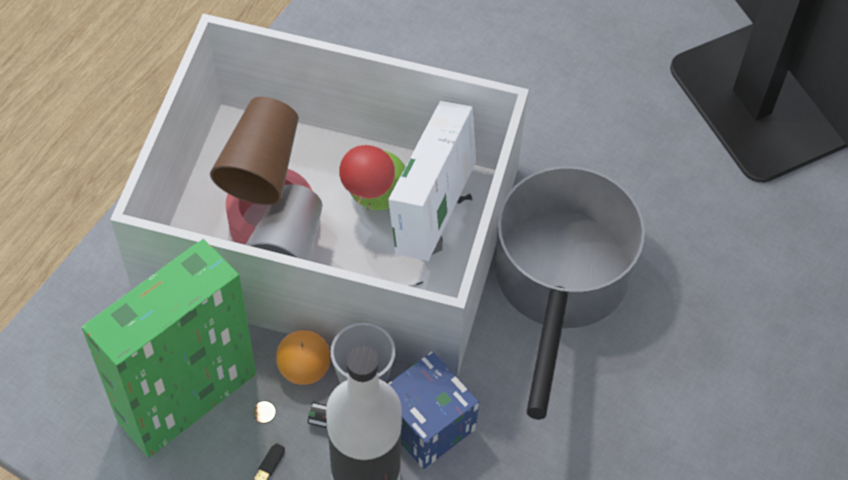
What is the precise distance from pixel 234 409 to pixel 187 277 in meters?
0.242

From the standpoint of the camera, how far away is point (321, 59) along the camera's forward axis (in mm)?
1788

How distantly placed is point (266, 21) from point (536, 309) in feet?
5.047

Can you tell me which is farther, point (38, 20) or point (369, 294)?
point (38, 20)

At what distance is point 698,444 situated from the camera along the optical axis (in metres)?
1.705

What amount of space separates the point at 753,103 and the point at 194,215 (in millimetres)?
720

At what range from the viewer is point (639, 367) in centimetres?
175.3

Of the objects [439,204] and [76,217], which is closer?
[439,204]

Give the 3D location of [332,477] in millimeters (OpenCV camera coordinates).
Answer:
(-100, 259, 1638)

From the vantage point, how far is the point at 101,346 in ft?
4.886

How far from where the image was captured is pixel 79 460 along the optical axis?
1679mm

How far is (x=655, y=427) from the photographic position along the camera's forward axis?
1.715 metres

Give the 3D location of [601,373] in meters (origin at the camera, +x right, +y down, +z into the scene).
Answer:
(0.207, 0.156, 1.748)

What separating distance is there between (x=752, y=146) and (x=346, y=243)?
0.532m

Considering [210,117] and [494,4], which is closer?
[210,117]

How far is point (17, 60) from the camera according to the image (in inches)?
120.30

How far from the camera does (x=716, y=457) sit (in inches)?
66.82

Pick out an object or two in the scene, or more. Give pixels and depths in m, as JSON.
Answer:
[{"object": "box", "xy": [173, 347], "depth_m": 1.540}, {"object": "plug", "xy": [270, 462], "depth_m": 1.674}]
